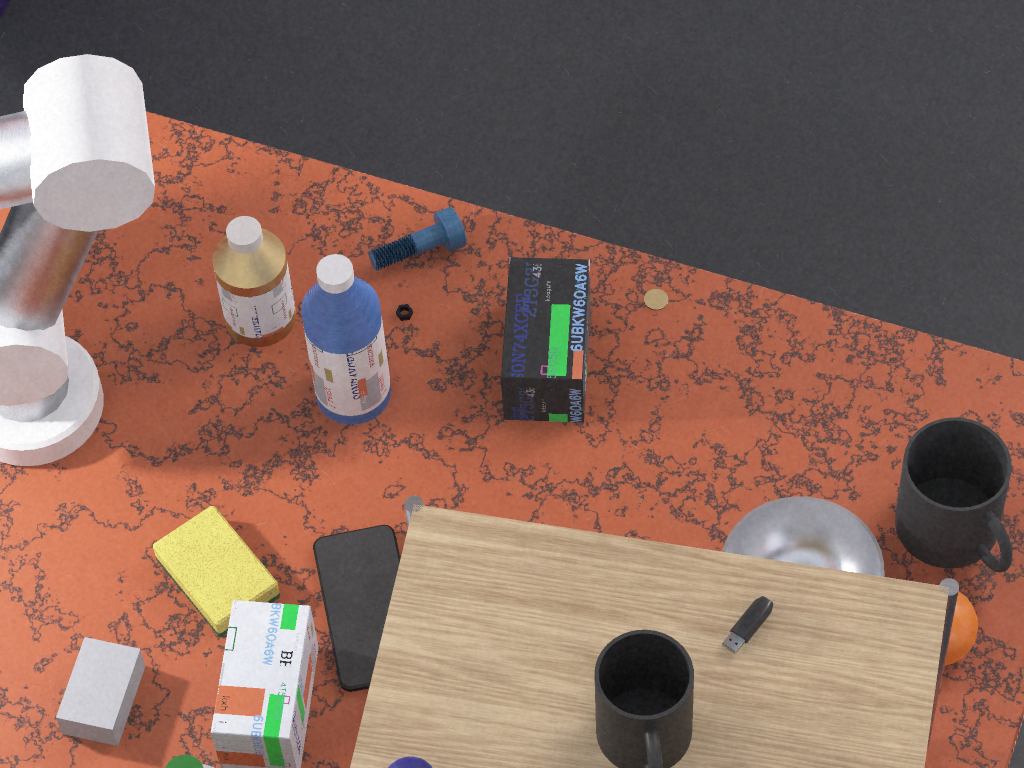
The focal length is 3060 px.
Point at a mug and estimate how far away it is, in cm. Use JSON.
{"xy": [954, 495], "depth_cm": 257.9}
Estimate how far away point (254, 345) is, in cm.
268.4
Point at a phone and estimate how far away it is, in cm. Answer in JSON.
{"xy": [357, 596], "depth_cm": 254.4}
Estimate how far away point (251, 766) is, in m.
2.458
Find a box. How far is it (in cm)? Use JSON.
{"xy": [265, 686], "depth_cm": 242.8}
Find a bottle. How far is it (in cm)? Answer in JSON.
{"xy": [254, 284], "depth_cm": 260.4}
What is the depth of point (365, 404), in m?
2.617
